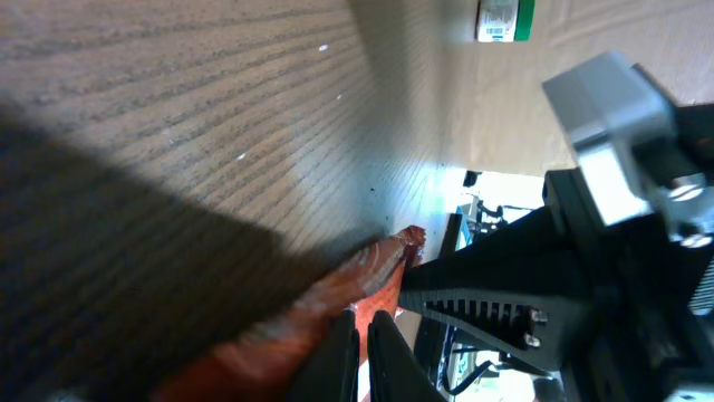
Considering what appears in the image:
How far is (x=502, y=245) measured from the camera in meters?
0.155

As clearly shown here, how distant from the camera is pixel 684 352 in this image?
0.366ft

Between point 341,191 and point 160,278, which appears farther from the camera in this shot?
point 341,191

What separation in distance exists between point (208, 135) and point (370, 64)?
9.4 cm

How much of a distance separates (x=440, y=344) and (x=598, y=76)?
14.02 inches

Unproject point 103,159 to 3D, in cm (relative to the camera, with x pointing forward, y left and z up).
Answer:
(4.7, 3.4, 0.6)

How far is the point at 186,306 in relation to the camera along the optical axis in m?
0.066

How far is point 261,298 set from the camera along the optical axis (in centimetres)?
8.9

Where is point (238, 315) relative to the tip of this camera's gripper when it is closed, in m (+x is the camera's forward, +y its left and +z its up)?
(-0.014, 0.026, 0.008)

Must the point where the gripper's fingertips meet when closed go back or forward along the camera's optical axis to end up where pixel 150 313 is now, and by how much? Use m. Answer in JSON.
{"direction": "back", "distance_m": 0.037}

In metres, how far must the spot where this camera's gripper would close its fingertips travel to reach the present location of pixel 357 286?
0.020

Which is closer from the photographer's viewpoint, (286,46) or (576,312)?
(286,46)

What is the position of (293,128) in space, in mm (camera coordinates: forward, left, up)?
(94, 17, 19)

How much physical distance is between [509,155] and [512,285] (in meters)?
0.852

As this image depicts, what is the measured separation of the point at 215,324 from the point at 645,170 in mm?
109

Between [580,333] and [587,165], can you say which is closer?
[587,165]

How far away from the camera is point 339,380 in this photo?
0.199 feet

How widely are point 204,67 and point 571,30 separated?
0.879 metres

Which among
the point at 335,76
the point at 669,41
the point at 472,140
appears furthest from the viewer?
the point at 472,140

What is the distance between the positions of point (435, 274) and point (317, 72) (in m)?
0.100

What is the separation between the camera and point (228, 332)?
7.8 cm

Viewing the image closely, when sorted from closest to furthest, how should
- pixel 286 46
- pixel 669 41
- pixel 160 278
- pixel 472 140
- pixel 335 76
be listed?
pixel 160 278, pixel 286 46, pixel 335 76, pixel 669 41, pixel 472 140

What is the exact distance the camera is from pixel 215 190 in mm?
69

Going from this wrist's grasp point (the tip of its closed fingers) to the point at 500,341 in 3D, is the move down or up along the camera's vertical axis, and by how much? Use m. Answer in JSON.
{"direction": "down", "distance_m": 0.029}

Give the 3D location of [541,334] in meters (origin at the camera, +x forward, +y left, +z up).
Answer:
(0.149, -0.075, -0.055)

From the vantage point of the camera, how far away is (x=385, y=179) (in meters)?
0.187

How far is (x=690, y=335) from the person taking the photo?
112 mm
